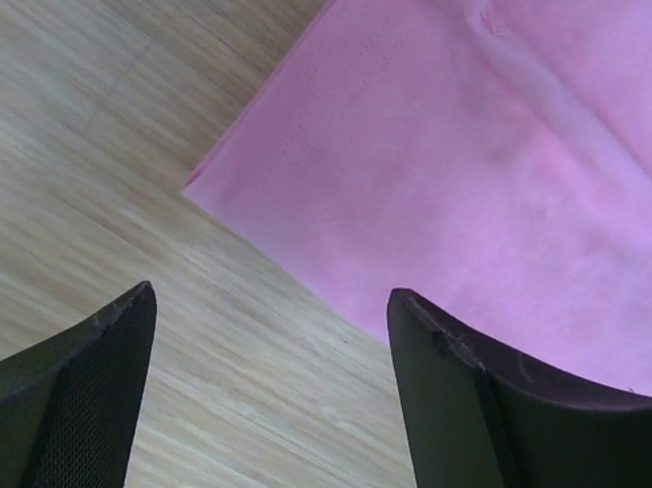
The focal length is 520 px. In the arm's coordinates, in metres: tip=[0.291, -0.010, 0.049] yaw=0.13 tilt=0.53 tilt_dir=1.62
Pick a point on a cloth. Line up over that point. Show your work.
Cloth: pixel (479, 137)
Where the gripper would land: (271, 247)
Gap right in the picture ≈ 0.070 m
Gap up in the picture ≈ 0.038 m
Picture right, in the arm's axes = (cos(yaw), sin(yaw)) = (cos(0.13), sin(0.13)) = (0.992, 0.130)
Picture up, in the arm's axes = (-sin(yaw), cos(yaw)) = (-0.130, 0.992)
Move = gap right · picture right + gap up · picture up = 0.070 · (0.992, 0.130) + 0.038 · (-0.130, 0.992) = (0.065, 0.047) m
Target = tip + move = (0.291, -0.010) + (0.065, 0.047) = (0.356, 0.037) m
Distance to move = √(0.065² + 0.047²) = 0.080 m
Lined up to begin with (within 0.02 m)? 0.080 ≥ 0.02, so no
